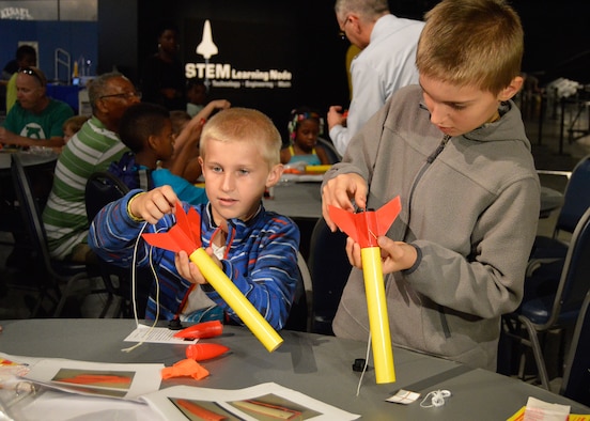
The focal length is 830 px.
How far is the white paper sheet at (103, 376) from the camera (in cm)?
154.4
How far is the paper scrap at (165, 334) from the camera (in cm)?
181.4
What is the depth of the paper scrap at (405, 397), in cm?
150.2
